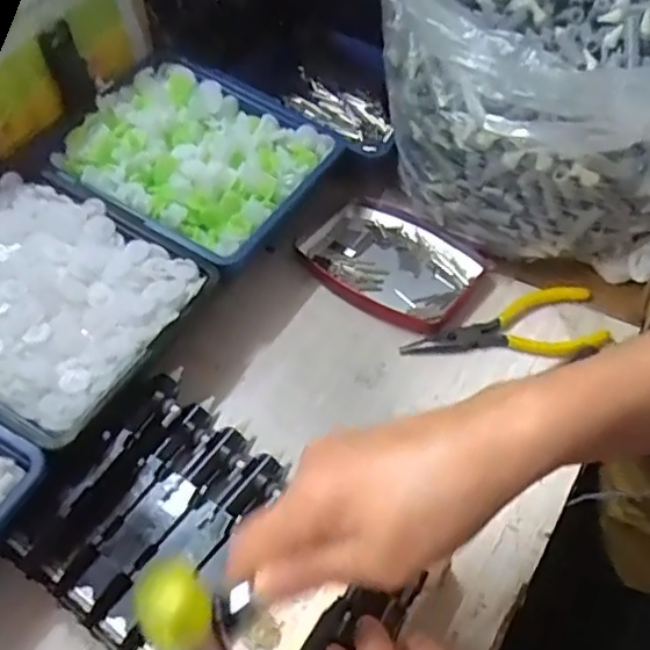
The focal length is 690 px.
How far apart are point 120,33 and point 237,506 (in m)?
0.342

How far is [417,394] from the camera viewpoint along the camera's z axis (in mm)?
418

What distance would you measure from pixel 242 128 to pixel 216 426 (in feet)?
0.727

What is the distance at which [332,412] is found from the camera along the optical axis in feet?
1.373

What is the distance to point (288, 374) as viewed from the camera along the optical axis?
1.414 ft

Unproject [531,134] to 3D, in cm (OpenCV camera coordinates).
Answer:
(11.1, -10.3, 37.3)

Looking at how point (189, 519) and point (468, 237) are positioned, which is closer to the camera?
point (189, 519)

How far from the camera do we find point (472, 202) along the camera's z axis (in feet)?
1.455

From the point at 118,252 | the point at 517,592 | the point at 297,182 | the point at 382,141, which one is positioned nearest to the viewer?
the point at 517,592

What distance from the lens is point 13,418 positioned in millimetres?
349

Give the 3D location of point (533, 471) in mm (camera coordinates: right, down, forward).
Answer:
(74, 52, 245)

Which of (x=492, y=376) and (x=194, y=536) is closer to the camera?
(x=194, y=536)

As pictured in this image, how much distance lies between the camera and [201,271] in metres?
0.412

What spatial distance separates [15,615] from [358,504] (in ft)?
0.682

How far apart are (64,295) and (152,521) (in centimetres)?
13.8

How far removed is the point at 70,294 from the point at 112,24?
0.684 feet

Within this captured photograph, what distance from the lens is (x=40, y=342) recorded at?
1.242ft

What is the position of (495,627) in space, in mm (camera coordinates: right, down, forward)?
(82, 146, 335)

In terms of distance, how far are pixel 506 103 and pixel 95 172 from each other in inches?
10.31

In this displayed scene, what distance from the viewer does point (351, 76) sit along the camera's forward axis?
1.855ft

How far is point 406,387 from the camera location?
42.2 cm

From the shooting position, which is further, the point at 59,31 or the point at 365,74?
the point at 365,74

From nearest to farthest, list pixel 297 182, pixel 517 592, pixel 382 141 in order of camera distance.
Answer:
pixel 517 592
pixel 297 182
pixel 382 141
